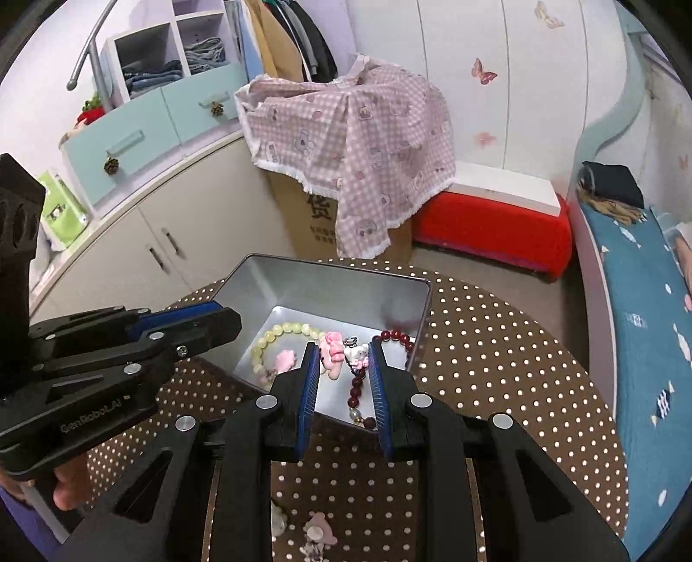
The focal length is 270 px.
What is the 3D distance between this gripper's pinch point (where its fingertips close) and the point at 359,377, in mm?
65

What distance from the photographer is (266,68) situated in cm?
76.0

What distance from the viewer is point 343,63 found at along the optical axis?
39.36 inches

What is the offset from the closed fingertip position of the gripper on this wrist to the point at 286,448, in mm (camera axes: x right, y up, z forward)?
(-16, -8, -64)

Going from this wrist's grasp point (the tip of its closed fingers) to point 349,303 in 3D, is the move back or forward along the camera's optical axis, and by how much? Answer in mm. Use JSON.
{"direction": "forward", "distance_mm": 71}

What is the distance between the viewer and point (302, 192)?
940mm

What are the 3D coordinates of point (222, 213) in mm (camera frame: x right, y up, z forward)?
(-421, 268, 861)

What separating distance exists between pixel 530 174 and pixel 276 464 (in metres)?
1.507

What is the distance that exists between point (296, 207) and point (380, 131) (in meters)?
0.465

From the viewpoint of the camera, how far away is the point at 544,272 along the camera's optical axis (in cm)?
106.8

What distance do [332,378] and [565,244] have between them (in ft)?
4.001

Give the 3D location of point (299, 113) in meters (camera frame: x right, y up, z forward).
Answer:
(-0.121, 0.518, 0.662)

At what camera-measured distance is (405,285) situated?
0.162m

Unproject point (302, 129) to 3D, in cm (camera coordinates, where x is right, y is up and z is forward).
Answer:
(-11.6, 48.0, 69.8)

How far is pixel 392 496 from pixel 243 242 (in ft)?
3.297

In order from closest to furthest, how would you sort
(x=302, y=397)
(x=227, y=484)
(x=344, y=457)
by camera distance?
(x=227, y=484)
(x=302, y=397)
(x=344, y=457)

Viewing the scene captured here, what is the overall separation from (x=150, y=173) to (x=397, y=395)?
3.167 feet

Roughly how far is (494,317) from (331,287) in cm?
14.1

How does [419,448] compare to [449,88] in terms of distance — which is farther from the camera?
[449,88]

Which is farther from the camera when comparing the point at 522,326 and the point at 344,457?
the point at 522,326

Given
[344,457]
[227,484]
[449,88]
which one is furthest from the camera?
[449,88]

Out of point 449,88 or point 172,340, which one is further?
point 449,88

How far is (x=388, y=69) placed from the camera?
88.9 cm

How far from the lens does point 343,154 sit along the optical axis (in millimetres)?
671

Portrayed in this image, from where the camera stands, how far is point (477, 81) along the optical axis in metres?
0.839

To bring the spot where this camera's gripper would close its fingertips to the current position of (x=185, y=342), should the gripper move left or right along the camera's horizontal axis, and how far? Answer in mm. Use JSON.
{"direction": "left", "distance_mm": 70}

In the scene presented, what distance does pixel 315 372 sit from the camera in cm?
10.2
